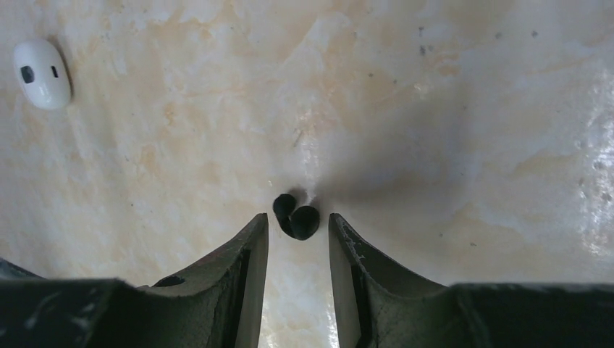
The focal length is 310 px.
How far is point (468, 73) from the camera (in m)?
0.114
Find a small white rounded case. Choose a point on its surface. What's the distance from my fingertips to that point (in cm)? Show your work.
Where the fingertips would meet: pixel (298, 219), depth ≈ 14.9 cm
Small white rounded case: pixel (37, 58), depth ≈ 23.3 cm
Forward = object depth - fingertip depth = 23.3 - 14.9 = 8.4 cm
Right of the fingertips ≈ -19.9 cm
Down from the fingertips ≈ -10.9 cm
Straight-line distance = sqrt(forward^2 + right^2 + down^2) = sqrt(8.4^2 + (-19.9)^2 + (-10.9)^2) = 24.2 cm
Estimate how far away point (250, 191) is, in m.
0.186
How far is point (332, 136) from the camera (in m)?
0.149
